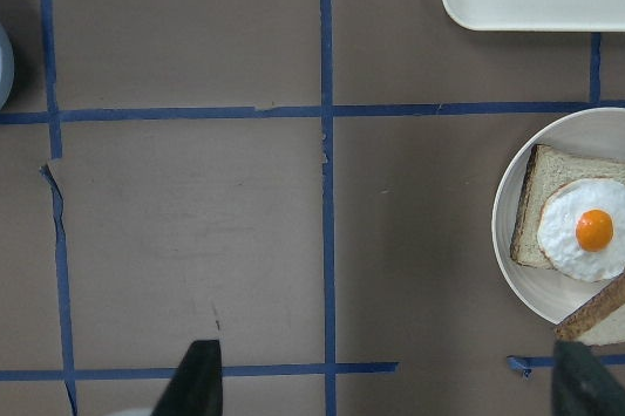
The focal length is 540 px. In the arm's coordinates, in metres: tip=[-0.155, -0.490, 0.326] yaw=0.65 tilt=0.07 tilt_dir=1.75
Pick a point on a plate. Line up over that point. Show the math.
Plate: pixel (623, 134)
Going straight down, the gripper lands at: (345, 206)
Error right in the picture ≈ 0.245 m
Error up in the picture ≈ 0.059 m
Picture right, in the arm's axes = (cos(yaw), sin(yaw)) = (cos(0.65), sin(0.65)) = (0.796, 0.605)
Picture up, in the arm's axes = (-sin(yaw), cos(yaw)) = (-0.605, 0.796)
Move = error right × picture right + error up × picture up = 0.245 × (0.796, 0.605) + 0.059 × (-0.605, 0.796) = (0.159, 0.195) m
Goal = tip + move = (-0.155, -0.490) + (0.159, 0.195) = (0.004, -0.295) m
Length of the move = √(0.159² + 0.195²) = 0.252 m
Lined up before moving (within 0.02 m)? 0.252 ≥ 0.02, so no
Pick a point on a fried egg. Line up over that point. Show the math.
Fried egg: pixel (591, 218)
Going straight down, the gripper lands at: (345, 206)
Error right in the picture ≈ 0.209 m
Error up in the picture ≈ -0.013 m
Picture right, in the arm's axes = (cos(yaw), sin(yaw)) = (cos(0.65), sin(0.65)) = (0.796, 0.605)
Picture up, in the arm's axes = (-sin(yaw), cos(yaw)) = (-0.605, 0.796)
Move = error right × picture right + error up × picture up = 0.209 × (0.796, 0.605) + (-0.013) × (-0.605, 0.796) = (0.174, 0.116) m
Goal = tip + move = (-0.155, -0.490) + (0.174, 0.116) = (0.019, -0.374) m
Length of the move = √(0.174² + 0.116²) = 0.209 m
Lined up before moving (within 0.02 m)? 0.209 ≥ 0.02, so no
